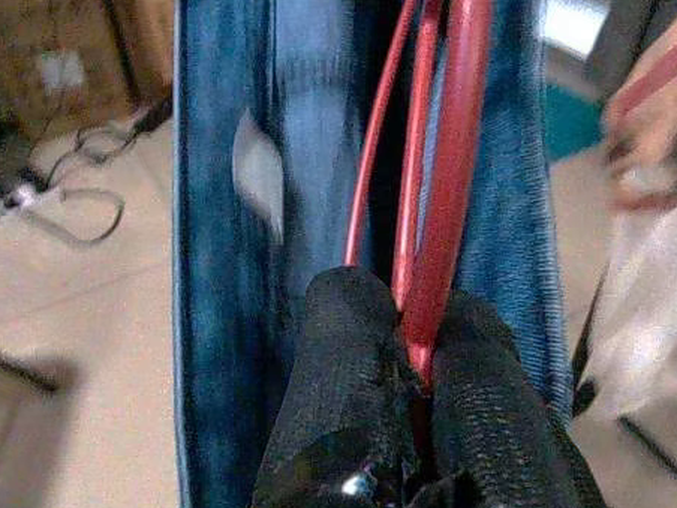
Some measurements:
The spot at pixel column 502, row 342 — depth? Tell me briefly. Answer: 7.6 cm from the camera.
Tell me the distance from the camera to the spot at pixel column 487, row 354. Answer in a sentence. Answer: I'd say 7.1 cm.
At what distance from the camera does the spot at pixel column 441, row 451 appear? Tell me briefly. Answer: Estimated at 6.3 cm.
